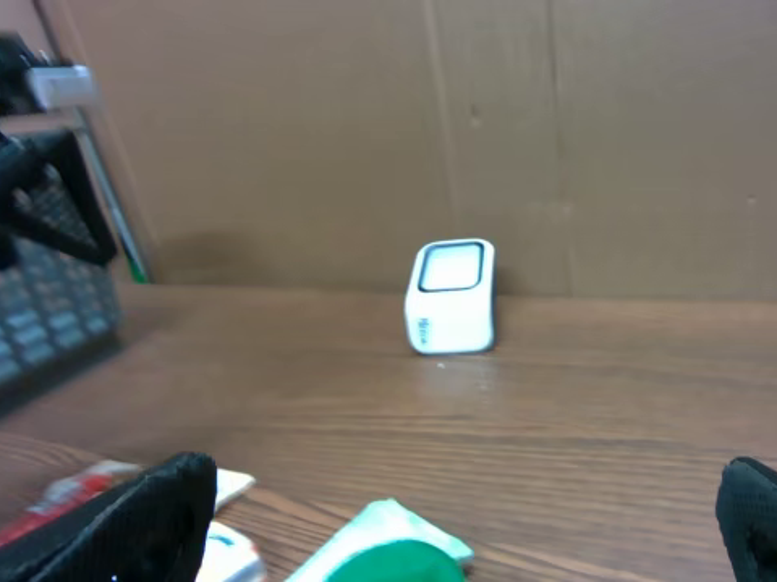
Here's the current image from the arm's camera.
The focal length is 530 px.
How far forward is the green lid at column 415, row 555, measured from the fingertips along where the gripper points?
Roughly 85 mm.
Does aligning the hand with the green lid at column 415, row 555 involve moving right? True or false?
False.
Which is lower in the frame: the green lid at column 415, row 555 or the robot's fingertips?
The green lid at column 415, row 555.
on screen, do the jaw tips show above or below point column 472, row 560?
Above.
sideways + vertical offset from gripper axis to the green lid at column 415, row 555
24 mm to the left; 127 mm down.
